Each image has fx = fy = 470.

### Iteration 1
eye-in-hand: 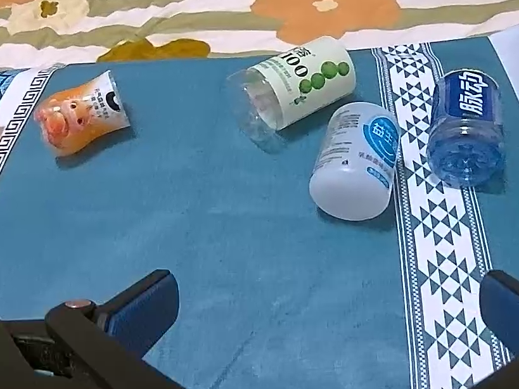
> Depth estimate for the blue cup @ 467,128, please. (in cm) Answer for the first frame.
35 cm

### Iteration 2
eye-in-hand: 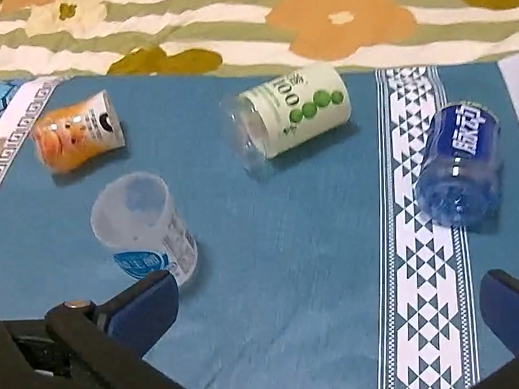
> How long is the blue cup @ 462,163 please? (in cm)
10 cm
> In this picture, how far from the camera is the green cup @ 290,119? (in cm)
39 cm
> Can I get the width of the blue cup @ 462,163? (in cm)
6 cm
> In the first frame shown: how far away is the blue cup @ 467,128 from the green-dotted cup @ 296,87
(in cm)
15 cm
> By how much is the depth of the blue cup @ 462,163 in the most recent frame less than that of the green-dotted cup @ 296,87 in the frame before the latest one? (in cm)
6 cm
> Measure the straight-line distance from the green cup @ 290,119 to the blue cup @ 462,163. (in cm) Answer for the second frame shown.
14 cm
